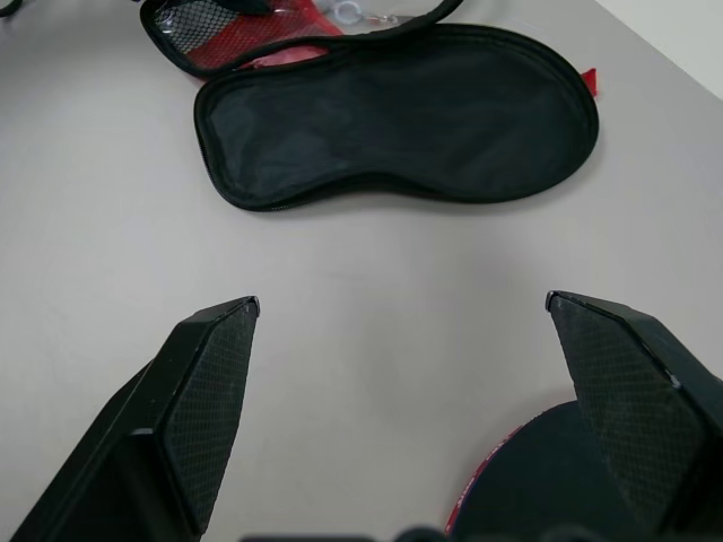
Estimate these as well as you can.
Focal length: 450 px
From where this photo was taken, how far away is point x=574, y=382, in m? 0.094 m
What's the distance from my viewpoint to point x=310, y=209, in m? 0.260 m
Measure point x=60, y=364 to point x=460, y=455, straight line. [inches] 7.2 in
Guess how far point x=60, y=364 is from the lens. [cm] 20.0 cm
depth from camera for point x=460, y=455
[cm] 19.2 cm
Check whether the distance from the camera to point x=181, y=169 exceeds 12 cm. yes
